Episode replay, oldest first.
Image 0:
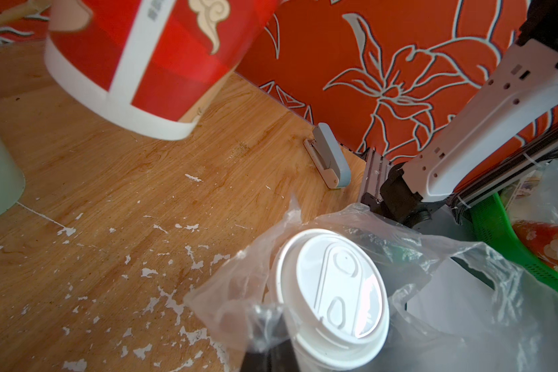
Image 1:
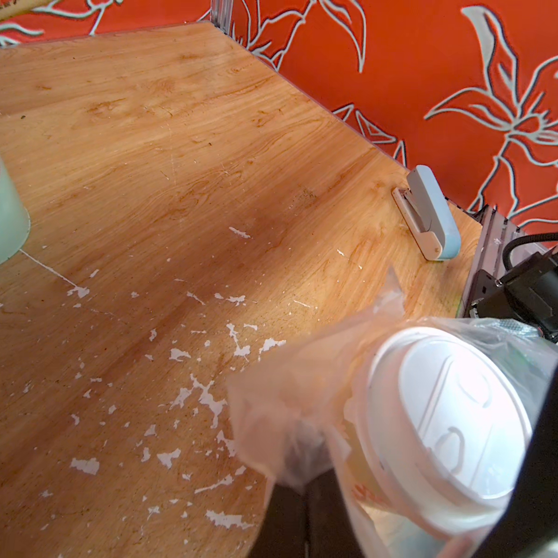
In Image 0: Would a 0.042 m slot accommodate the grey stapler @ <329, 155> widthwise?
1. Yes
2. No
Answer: 2
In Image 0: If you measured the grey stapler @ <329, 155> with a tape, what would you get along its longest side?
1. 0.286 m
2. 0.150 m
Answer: 2
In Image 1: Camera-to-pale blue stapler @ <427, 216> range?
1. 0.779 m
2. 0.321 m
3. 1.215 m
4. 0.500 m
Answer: 4
